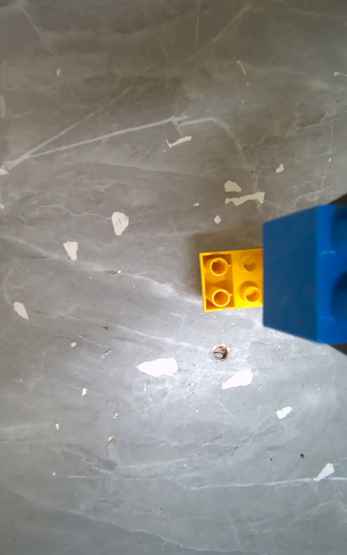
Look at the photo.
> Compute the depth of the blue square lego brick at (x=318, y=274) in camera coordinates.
5.7 cm.
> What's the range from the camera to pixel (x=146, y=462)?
14.7 cm.
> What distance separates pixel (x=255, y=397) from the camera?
15.0 cm.
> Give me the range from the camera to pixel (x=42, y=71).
12.7 cm.
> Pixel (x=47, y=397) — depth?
13.9 cm.
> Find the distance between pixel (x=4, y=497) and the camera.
14.1 cm.
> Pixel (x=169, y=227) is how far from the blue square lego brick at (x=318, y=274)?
9.4 cm.
